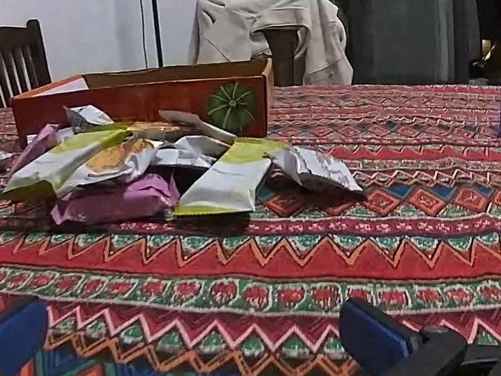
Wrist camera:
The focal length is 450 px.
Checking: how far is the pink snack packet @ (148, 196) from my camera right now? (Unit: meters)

Maybe 0.311 meters.

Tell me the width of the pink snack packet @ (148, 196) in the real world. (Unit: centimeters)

That'd be about 2.6 centimeters.

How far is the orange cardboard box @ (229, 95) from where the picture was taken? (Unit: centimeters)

It's about 49.0 centimeters away.

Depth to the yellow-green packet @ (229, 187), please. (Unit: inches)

Its depth is about 12.2 inches.

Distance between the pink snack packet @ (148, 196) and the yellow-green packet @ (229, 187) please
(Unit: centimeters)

The distance is about 5.6 centimeters.

